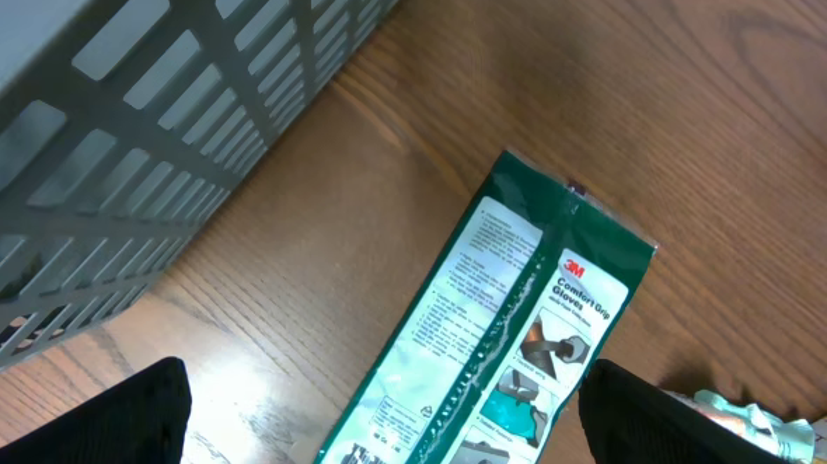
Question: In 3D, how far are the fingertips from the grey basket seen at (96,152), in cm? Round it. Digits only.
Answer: 10

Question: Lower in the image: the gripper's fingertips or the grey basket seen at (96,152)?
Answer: the gripper's fingertips

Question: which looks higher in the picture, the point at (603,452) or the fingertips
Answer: the fingertips

